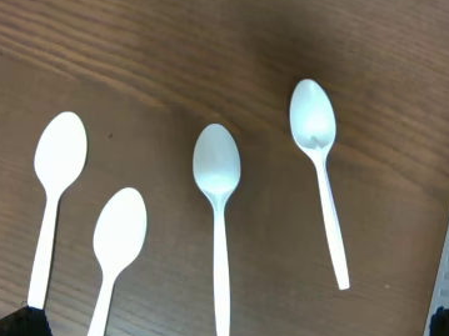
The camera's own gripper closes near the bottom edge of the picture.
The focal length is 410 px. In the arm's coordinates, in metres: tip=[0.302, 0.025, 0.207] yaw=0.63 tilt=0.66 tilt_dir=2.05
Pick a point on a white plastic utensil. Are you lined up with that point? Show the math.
White plastic utensil: pixel (216, 160)
Spot straight below the gripper: (200, 286)
Error right in the image ≈ 0.010 m
Error up in the image ≈ 0.097 m
Image right, in the arm's axes = (cos(yaw), sin(yaw)) = (cos(0.63), sin(0.63)) = (0.808, 0.589)
Image up, in the arm's axes = (-sin(yaw), cos(yaw)) = (-0.589, 0.808)
Move = error right × image right + error up × image up = 0.010 × (0.808, 0.589) + 0.097 × (-0.589, 0.808) = (-0.049, 0.084) m
New position = tip + move = (0.302, 0.025) + (-0.049, 0.084) = (0.253, 0.109) m
Distance to move = √((-0.049)² + 0.084²) = 0.097 m
Lined up (within 0.02 m)? 0.097 ≥ 0.02, so no
